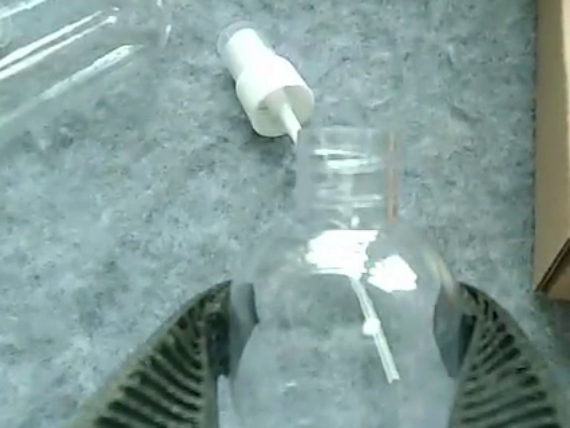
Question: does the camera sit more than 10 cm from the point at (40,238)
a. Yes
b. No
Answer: a

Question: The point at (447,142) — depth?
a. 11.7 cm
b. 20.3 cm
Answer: b

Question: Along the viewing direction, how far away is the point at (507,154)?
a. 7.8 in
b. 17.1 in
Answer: a

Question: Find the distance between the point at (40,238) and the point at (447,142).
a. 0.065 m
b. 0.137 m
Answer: b

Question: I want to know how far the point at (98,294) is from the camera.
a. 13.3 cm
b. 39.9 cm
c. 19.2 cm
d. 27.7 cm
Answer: c

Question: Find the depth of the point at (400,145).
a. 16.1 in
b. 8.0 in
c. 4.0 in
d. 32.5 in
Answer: b

